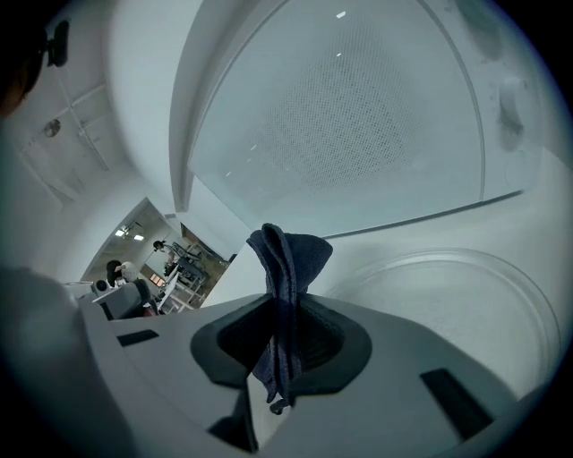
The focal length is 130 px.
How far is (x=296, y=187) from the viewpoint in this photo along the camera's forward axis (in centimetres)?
16.4

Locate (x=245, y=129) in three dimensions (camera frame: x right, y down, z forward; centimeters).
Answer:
(-4.5, -10.9, 12.8)

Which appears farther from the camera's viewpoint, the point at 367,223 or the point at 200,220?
the point at 200,220

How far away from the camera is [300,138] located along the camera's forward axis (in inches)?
4.60

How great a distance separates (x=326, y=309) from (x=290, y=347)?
2.01 inches

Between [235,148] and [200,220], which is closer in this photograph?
[235,148]

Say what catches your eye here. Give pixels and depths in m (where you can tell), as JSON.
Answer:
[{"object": "plate", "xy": [457, 300]}, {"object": "cloth", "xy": [287, 259], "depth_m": 0.097}]

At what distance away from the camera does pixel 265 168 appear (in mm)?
160

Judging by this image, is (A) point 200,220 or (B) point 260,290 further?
(A) point 200,220

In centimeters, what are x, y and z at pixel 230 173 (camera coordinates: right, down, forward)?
(-8.5, -8.2, 18.8)

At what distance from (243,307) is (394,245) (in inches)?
6.63

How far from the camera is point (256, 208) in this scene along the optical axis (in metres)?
0.23

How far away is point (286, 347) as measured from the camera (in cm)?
8.7

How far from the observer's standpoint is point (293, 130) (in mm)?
113

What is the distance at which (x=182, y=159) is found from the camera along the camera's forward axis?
0.95m

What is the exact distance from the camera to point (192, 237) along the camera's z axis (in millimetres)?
3976

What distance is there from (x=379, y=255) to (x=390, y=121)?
0.452 feet

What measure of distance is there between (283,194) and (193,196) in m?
1.71
